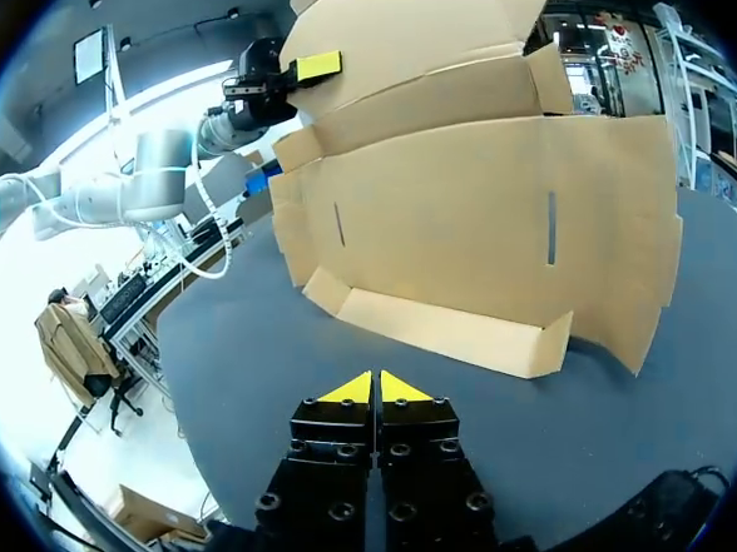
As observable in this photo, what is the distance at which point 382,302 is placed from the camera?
0.848ft

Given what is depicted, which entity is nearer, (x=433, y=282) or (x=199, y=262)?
(x=433, y=282)

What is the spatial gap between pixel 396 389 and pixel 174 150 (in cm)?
43.5

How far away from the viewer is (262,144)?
3.04 metres

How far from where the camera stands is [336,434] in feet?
0.23

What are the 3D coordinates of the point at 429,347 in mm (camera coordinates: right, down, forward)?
(46, 54, 193)

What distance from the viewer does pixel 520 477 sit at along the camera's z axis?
0.09m

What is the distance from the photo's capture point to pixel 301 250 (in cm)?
29.3

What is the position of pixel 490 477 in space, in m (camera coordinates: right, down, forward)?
(0.064, 0.107, 0.098)

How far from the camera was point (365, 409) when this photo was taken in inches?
3.20

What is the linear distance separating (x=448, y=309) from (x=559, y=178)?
141mm

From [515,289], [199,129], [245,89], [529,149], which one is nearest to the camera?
[529,149]

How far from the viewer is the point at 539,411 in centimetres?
11.7

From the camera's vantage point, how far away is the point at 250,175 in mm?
2086

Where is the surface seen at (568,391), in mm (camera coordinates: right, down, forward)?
(123, 71, 117)

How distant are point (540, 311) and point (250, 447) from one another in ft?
0.78

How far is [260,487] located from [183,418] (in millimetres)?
142

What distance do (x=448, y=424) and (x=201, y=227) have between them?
4.643ft

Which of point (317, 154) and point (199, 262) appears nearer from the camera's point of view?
point (317, 154)

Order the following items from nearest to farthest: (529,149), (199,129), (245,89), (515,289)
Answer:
(529,149), (515,289), (245,89), (199,129)

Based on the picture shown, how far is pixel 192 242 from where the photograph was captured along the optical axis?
110.9 cm

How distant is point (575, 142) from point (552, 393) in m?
0.15
